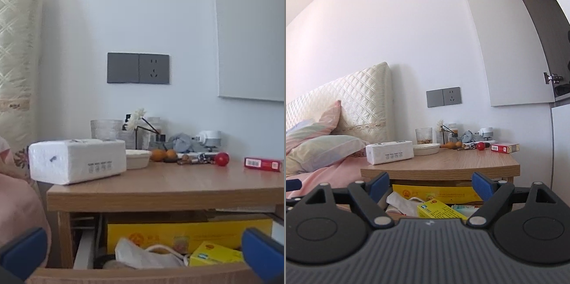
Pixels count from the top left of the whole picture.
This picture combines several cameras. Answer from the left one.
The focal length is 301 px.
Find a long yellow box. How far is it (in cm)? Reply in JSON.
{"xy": [191, 235], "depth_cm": 43.0}
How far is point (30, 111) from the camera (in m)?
0.659
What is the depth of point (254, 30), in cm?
80.5
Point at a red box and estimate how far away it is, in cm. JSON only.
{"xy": [266, 165], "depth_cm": 54.2}
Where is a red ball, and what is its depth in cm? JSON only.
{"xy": [222, 157], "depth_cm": 61.7}
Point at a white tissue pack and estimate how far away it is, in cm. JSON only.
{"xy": [77, 161], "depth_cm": 40.2}
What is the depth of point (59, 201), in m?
0.353
